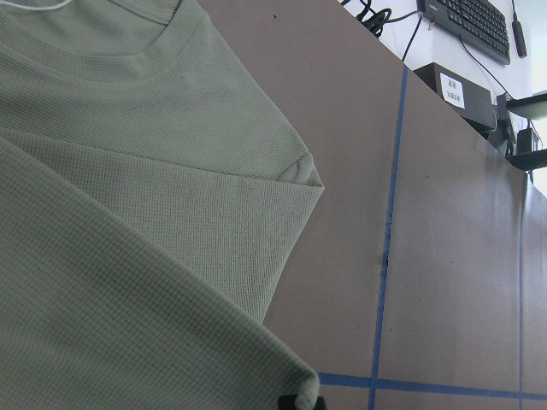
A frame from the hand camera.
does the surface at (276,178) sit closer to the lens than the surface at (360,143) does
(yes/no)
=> yes
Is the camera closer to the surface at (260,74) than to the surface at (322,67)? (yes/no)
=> yes
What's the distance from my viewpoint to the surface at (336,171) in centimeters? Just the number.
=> 41.6
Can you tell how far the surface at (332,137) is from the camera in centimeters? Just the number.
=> 41.8
